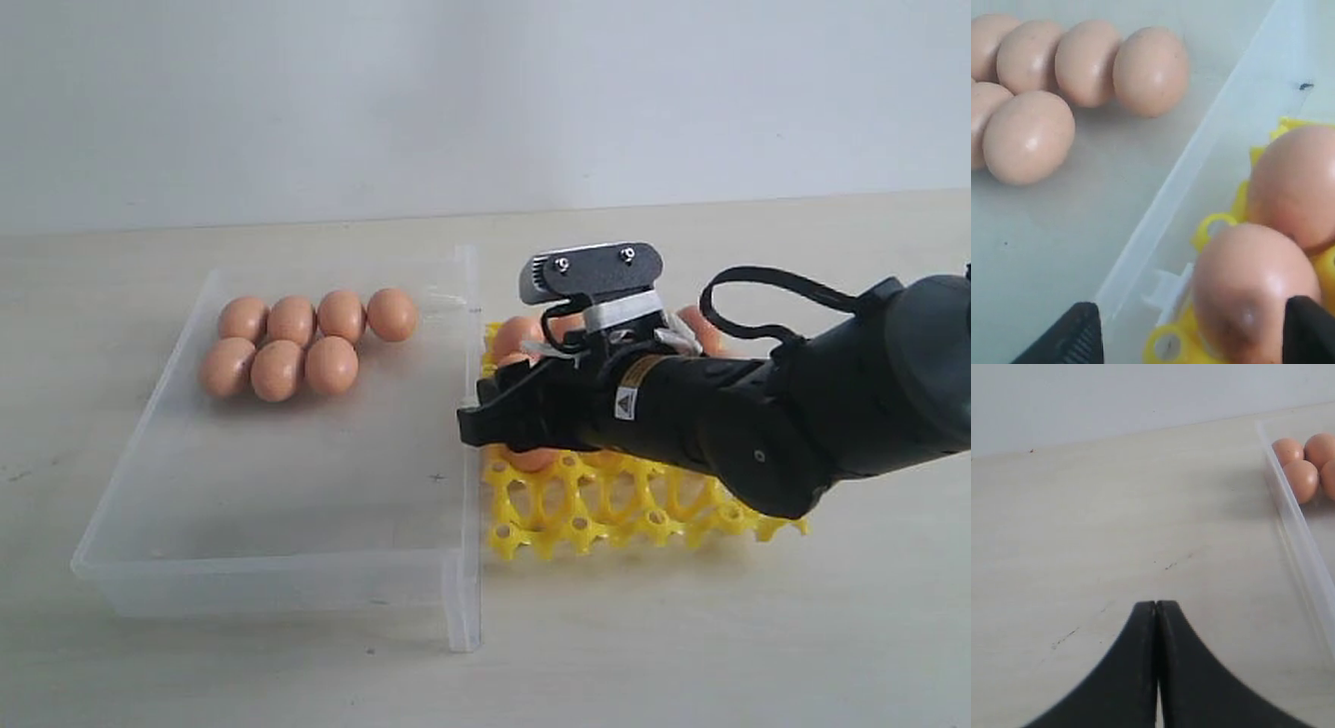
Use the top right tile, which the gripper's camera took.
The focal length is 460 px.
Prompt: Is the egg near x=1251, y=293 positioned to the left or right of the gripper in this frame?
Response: Should be right.

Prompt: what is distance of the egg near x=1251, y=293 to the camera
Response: The camera is 13.6 centimeters from the egg near x=1251, y=293.

